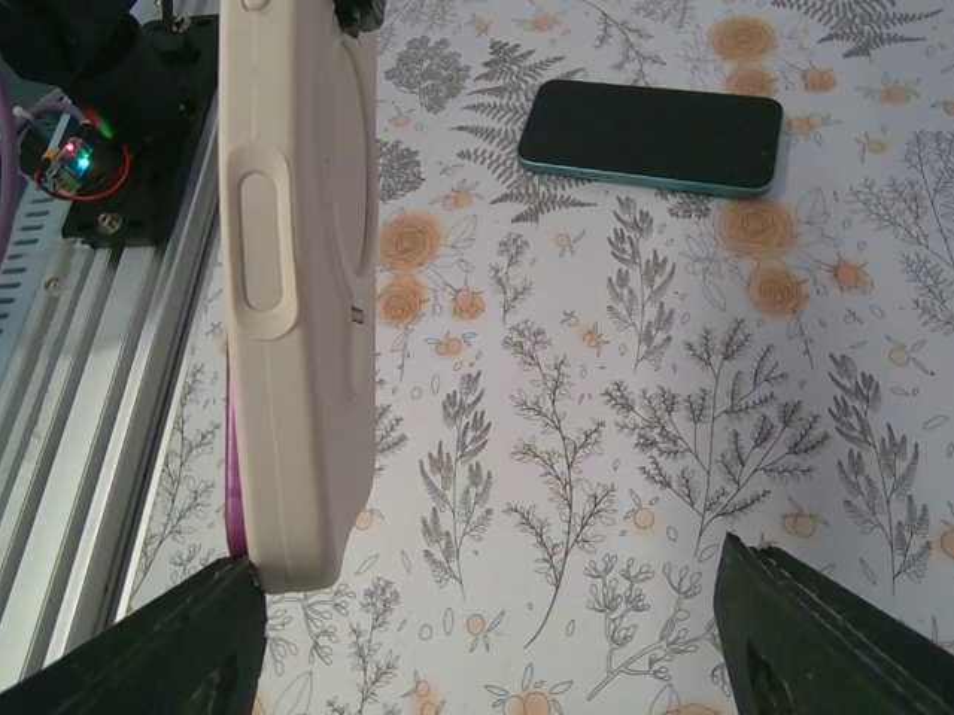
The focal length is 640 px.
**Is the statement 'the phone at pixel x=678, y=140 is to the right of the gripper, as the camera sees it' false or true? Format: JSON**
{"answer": "true"}

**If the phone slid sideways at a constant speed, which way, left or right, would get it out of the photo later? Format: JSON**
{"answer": "left"}

